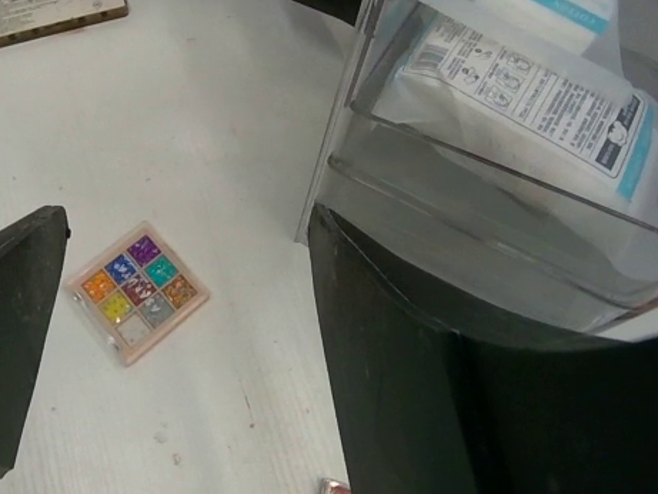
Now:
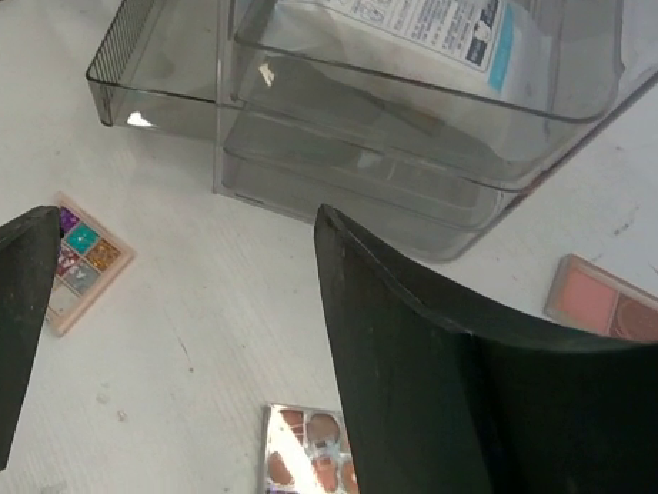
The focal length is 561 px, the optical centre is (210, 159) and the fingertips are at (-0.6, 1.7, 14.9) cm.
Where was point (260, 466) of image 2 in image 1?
out of view
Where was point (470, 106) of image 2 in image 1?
[595, 215]
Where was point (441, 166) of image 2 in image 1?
[548, 266]
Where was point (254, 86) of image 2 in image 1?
[360, 152]
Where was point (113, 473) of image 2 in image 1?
out of view
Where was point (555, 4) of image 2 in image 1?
out of view
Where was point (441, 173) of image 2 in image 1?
[546, 272]
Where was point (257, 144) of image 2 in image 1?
[352, 207]
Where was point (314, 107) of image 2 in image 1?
[423, 184]
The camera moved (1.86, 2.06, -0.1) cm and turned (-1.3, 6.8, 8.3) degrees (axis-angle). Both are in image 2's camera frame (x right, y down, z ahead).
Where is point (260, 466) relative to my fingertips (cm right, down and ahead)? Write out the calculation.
Match in image 1: out of view, so can't triangulate
Estimated depth ≈ 31.6 cm
Right of the camera = (x − centre x) × depth ÷ focal length = (260 − 210) × 31.6 ÷ 561 = 2.8 cm
Down from the camera = (y − centre y) × depth ÷ focal length = (466 − 159) × 31.6 ÷ 561 = 17.3 cm
Offset = (right, down, depth) − fingertips = (2.8, 17.3, 31.6) − (-0.6, 1.7, 14.9) = (3.4, 15.6, 16.7) cm
Between the fingers? no
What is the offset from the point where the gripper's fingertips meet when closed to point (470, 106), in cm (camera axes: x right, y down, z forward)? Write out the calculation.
Match in image 1: (595, 215)
Lens distortion: small
Corrected for the turn = (595, 215) rotated by (1.3, -6.8, -8.3) degrees = (507, 151)
Disparity in y = 151 − 106 = 45 px
Pixels from centre = 151 − 159 = -8 px
Depth = (focal length × move down − pixels from centre × move ahead) ÷ disparity = (561 × 2.06 − (-8) × (-0.1)) ÷ 45 = (1155.66 − 0.8) ÷ 45 = 1154.86 ÷ 45 = 25.7 cm
Right of the camera ≈ 12.1 cm
Down from the camera ≈ -2.5 cm
Offset = (right, down, depth) − fingertips = (12.1, -2.5, 25.7) − (-0.6, 1.7, 14.9) = (12.7, -4.2, 10.8) cm
Between the fingers? no
